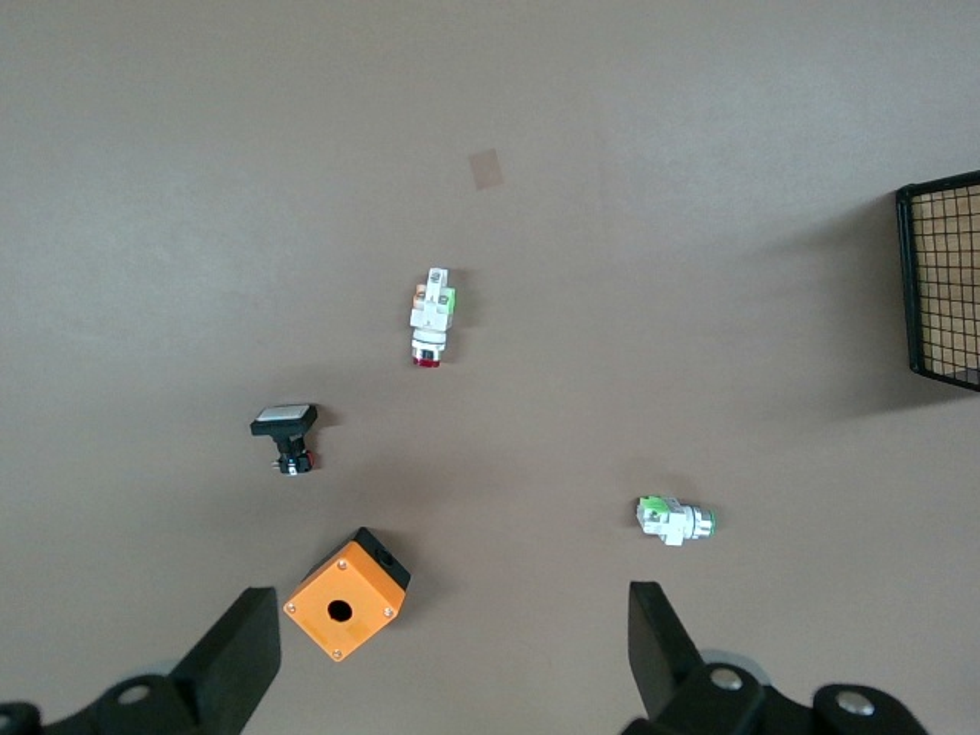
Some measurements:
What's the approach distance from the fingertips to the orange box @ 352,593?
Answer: Something like 33.2 cm.
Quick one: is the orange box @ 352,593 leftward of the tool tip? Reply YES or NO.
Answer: YES
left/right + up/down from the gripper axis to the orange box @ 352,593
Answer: Move the gripper 11.2 cm left and 15.6 cm down.
